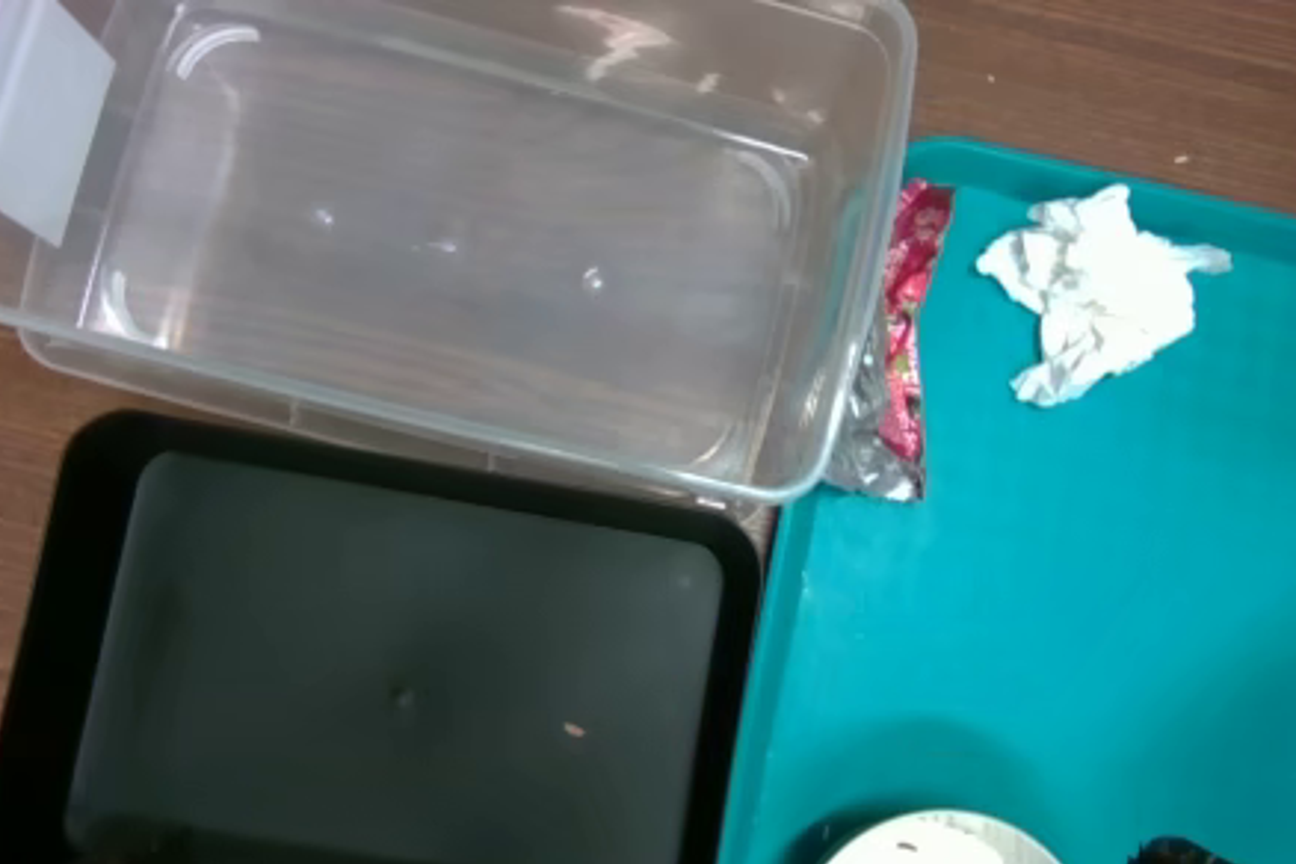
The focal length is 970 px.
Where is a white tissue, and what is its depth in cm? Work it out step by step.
Pixel: (1090, 270)
Edges: (1057, 201), (1141, 361)
Size in the image = sqrt((1141 - 1057)**2 + (361 - 201)**2) = 181 px
Real size ~ 7.7 cm
Depth = focal length * real size / size in the image = 970 * 7.7 / 181 = 41.3 cm
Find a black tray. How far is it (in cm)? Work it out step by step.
Pixel: (380, 664)
Edges: (21, 645), (726, 769)
Size in the image = sqrt((726 - 21)**2 + (769 - 645)**2) = 716 px
Real size ~ 27.6 cm
Depth = focal length * real size / size in the image = 970 * 27.6 / 716 = 37.4 cm
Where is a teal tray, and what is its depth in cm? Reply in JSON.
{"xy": [1069, 640], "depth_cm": 41.8}
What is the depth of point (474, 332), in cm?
41.1
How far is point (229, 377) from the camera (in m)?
0.345
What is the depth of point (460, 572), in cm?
40.2
